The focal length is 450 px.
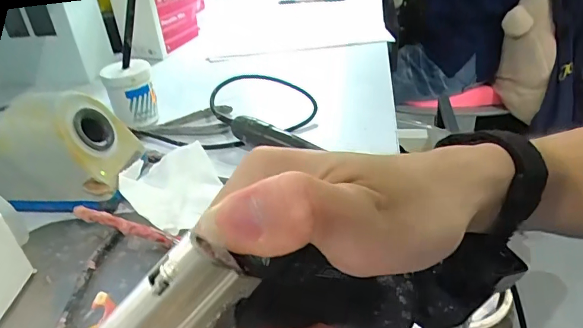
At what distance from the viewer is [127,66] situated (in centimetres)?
51.9

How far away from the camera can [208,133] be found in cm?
51.7

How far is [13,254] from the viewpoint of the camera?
1.061ft

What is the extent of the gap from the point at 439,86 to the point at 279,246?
1234mm

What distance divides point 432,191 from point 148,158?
0.359 meters

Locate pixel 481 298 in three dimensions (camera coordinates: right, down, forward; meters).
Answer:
(0.096, 0.068, 0.226)

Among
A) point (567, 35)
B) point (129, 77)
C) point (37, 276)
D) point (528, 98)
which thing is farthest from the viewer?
point (528, 98)

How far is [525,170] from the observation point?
0.204 m

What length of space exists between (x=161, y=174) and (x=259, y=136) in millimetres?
103

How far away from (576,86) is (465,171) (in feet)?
3.531

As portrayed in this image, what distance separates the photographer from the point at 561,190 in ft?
0.813

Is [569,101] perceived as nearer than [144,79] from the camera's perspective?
No

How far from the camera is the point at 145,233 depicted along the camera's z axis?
35.4cm

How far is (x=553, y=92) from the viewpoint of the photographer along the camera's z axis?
107.8 cm

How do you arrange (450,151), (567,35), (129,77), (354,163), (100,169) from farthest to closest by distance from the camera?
(567,35)
(129,77)
(100,169)
(450,151)
(354,163)

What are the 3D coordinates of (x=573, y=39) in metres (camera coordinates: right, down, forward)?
(0.635, -0.281, 1.012)

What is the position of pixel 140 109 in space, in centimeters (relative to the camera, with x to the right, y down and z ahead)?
(-17.9, -6.4, 53.0)

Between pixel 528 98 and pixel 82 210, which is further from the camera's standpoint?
pixel 528 98

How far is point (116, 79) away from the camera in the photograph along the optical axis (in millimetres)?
509

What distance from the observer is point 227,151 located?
476 mm

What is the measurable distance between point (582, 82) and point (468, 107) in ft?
0.945

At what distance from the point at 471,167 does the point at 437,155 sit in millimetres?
15

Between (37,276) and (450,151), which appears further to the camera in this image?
(37,276)
